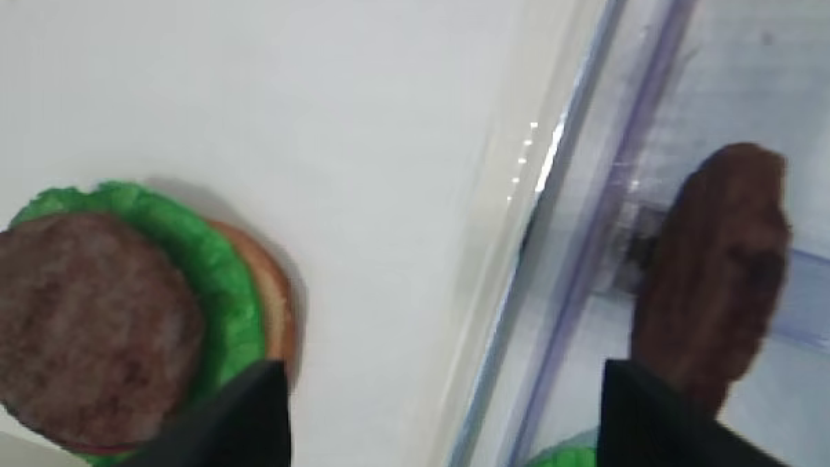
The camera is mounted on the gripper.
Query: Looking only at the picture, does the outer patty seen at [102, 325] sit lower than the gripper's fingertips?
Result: no
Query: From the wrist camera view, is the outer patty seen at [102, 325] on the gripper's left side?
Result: yes
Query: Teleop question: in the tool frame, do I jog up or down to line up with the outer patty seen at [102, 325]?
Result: down
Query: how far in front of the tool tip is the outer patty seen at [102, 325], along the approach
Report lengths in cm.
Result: 11.9 centimetres
